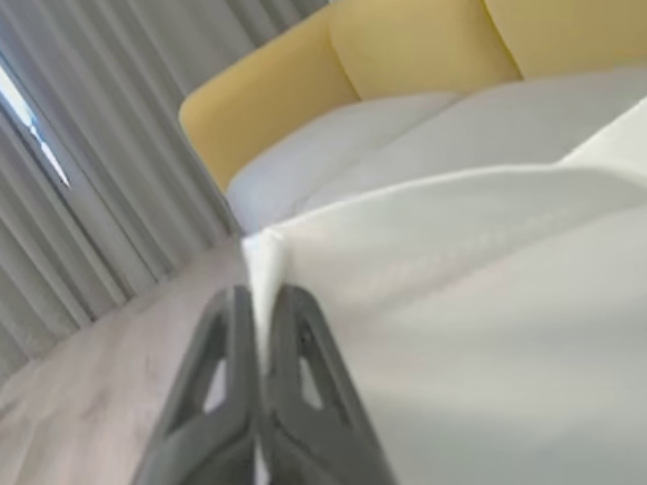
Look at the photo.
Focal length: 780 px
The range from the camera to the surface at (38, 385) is 3.1 m.
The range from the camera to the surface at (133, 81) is 3.5 m.
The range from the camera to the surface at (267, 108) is 2.7 m.
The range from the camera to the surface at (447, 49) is 1.9 m.
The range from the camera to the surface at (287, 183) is 1.9 m.
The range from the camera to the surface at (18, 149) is 3.4 m.
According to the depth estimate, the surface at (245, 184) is 2.4 m from the camera.
